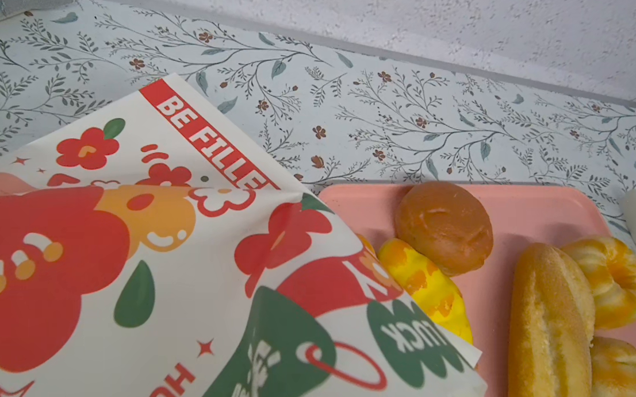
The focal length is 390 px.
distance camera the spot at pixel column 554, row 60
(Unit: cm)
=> About 68.8 centimeters.
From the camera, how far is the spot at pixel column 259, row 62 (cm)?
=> Its depth is about 47.0 centimeters.
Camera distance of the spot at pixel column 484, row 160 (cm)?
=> Maybe 53.5 centimeters.
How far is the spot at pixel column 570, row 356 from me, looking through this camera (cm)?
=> Close to 35.9 centimeters.
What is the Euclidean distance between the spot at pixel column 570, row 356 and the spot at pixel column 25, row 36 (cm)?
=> About 58.4 centimeters, straight-line.
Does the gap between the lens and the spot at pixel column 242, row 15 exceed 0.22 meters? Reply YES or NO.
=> YES.
